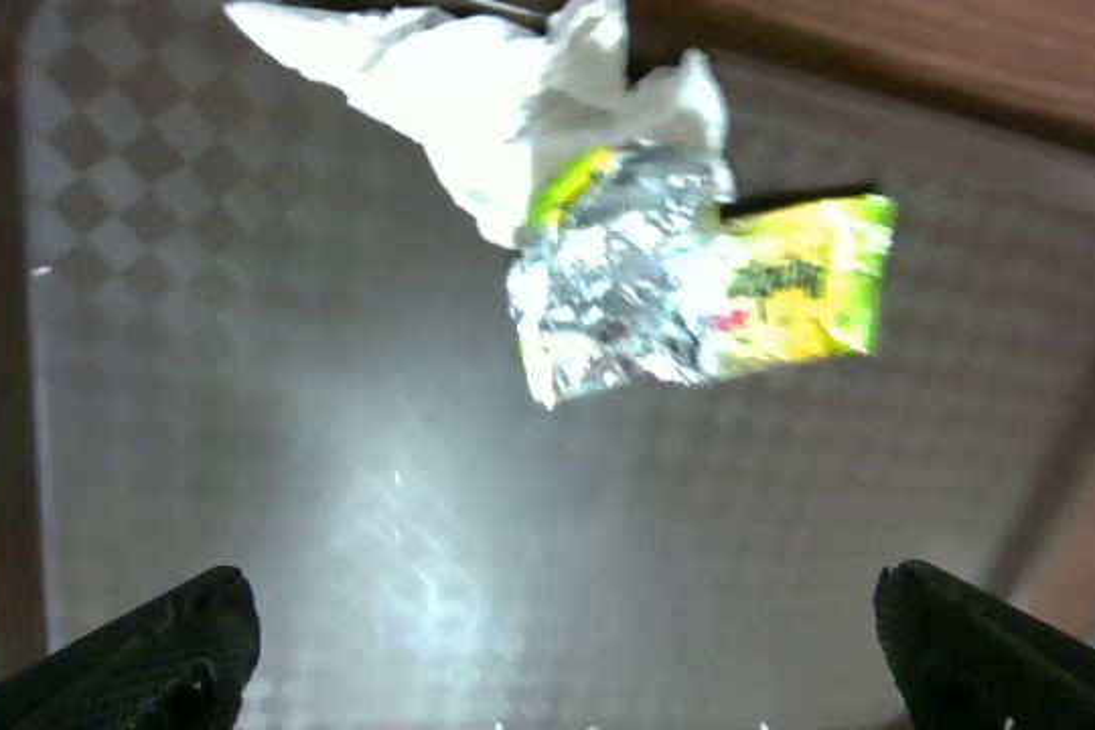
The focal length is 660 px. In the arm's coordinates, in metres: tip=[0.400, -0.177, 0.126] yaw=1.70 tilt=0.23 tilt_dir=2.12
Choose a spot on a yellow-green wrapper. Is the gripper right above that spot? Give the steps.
Yellow-green wrapper: at (799, 274)
Spot straight below the gripper: (475, 328)
Error right in the image: about 0.107 m
Error up in the image: about 0.016 m
Image right, in the arm's axes = (cos(yaw), sin(yaw)) = (cos(1.70), sin(1.70)) = (-0.129, 0.992)
Image up, in the arm's axes = (-sin(yaw), cos(yaw)) = (-0.992, -0.129)
Move = error right * image right + error up * image up = 0.107 * (-0.129, 0.992) + 0.016 * (-0.992, -0.129) = (-0.030, 0.104) m
New position = tip + move = (0.400, -0.177) + (-0.030, 0.104) = (0.370, -0.073) m
Length of the move = sqrt((-0.030)^2 + 0.104^2) = 0.108 m
Lined up (within 0.02 m)? 0.108 >= 0.02, so no
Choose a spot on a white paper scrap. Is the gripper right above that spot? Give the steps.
White paper scrap: at (457, 82)
Spot straight below the gripper: (475, 328)
Error right in the image: about -0.004 m
Error up in the image: about 0.073 m
Image right, in the arm's axes = (cos(yaw), sin(yaw)) = (cos(1.70), sin(1.70)) = (-0.129, 0.992)
Image up, in the arm's axes = (-sin(yaw), cos(yaw)) = (-0.992, -0.129)
Move = error right * image right + error up * image up = -0.004 * (-0.129, 0.992) + 0.073 * (-0.992, -0.129) = (-0.072, -0.013) m
New position = tip + move = (0.400, -0.177) + (-0.072, -0.013) = (0.328, -0.190) m
Length of the move = sqrt((-0.072)^2 + (-0.013)^2) = 0.073 m
Lined up (within 0.02 m)? 0.073 >= 0.02, so no
